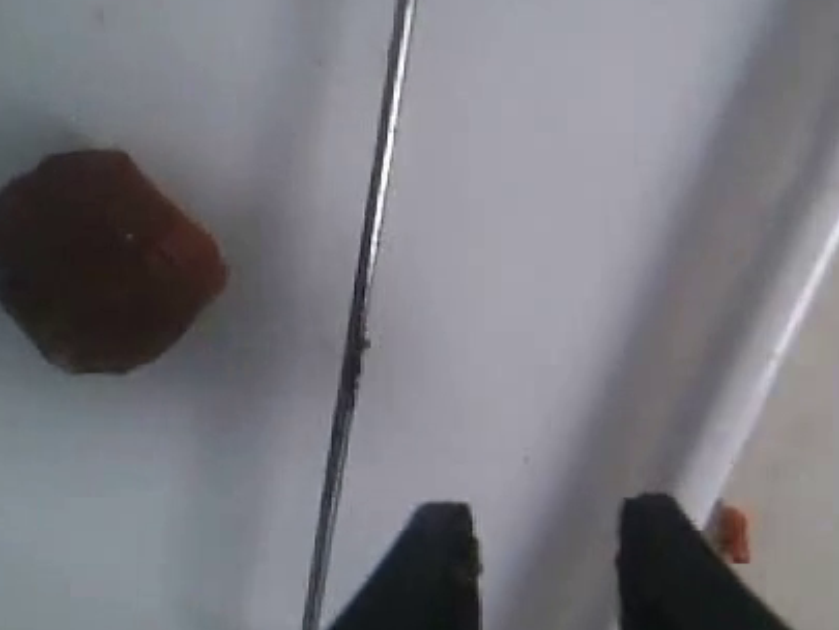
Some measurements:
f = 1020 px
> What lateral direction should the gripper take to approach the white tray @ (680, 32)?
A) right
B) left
A
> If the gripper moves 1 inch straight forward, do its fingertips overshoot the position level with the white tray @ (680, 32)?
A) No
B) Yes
A
